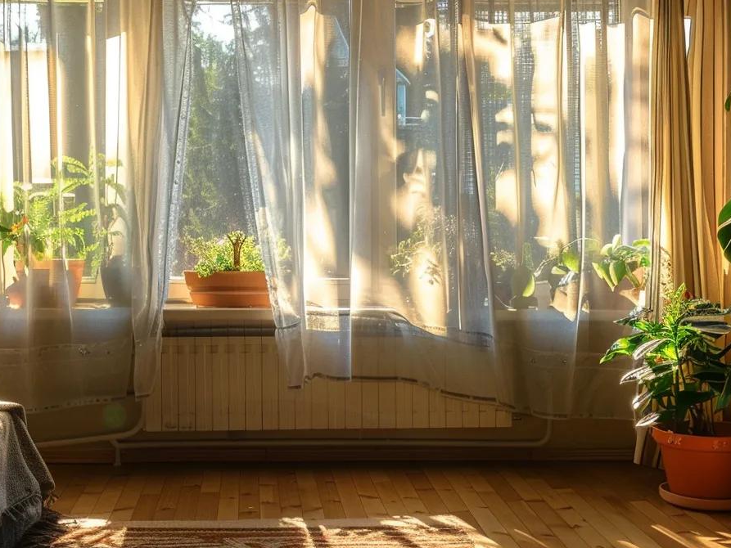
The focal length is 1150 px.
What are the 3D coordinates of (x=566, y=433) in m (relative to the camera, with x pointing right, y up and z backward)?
(0.74, -0.59, -4.38)

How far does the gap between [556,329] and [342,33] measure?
126 centimetres

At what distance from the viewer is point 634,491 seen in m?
4.01

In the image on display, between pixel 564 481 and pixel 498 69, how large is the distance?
1446 millimetres

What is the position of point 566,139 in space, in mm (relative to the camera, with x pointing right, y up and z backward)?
(680, 461, -4055)

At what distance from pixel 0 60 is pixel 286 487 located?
5.73 feet

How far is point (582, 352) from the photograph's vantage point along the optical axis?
4132mm

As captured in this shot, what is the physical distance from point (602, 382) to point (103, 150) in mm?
1916

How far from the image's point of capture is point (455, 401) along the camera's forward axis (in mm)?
4135

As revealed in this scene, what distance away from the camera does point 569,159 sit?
4.07m

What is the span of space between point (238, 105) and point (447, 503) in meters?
1.51

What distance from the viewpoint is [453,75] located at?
401 centimetres

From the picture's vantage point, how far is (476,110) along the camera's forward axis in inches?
157

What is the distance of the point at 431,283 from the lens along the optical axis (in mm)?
4023

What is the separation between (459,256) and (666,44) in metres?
1.00

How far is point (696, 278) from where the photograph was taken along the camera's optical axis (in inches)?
161

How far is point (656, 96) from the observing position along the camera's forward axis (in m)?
4.06

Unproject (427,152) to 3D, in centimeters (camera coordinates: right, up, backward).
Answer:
(21, 42, -401)
